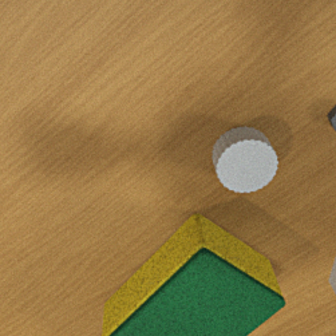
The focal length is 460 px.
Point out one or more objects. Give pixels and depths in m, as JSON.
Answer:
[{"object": "sponge", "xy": [189, 302], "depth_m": 0.271}, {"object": "cap", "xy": [244, 159], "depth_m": 0.253}]

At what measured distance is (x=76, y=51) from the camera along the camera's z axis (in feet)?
0.769

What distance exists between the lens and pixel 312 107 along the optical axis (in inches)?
10.21

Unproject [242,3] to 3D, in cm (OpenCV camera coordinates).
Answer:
(3.6, -8.1, 22.9)

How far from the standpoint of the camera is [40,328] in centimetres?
33.1

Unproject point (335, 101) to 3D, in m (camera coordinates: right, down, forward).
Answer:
(0.090, -0.037, 0.258)

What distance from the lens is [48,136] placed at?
25.7cm

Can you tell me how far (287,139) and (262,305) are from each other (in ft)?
0.321

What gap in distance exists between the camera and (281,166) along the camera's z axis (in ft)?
0.908

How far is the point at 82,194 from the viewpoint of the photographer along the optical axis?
0.910 feet

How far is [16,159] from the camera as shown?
263 millimetres

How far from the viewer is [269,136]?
26.6 centimetres
